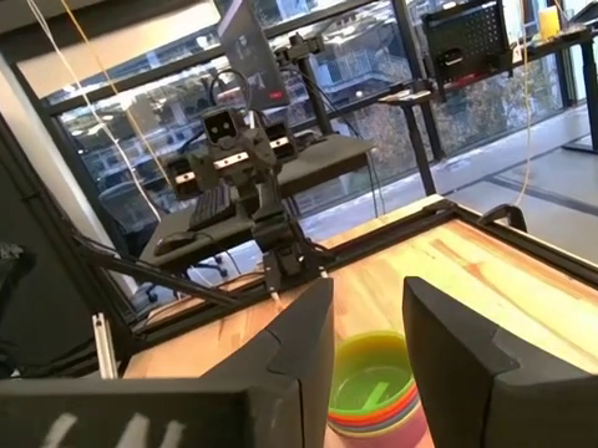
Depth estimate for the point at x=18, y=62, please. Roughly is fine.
Seen from the camera, the point at x=18, y=62 lies at a depth of 3.4 metres.
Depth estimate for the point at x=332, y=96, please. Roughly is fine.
Seen from the camera, the point at x=332, y=96 lies at a depth of 3.7 metres.
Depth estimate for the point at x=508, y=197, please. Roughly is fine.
Seen from the camera, the point at x=508, y=197 lies at a depth of 2.9 metres.
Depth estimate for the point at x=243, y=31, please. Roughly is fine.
Seen from the camera, the point at x=243, y=31 lies at a depth of 1.2 metres.
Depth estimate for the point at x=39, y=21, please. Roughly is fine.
Seen from the camera, the point at x=39, y=21 lies at a depth of 3.3 metres.
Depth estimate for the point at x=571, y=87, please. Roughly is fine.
Seen from the camera, the point at x=571, y=87 lies at a depth of 3.7 metres.
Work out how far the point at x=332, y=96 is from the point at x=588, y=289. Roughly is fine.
Measured in 3D, the distance from the point at x=332, y=96 to the point at x=588, y=289 is 3.4 metres.
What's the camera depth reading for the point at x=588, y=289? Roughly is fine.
The distance from the camera to the point at x=588, y=289 is 0.5 metres.
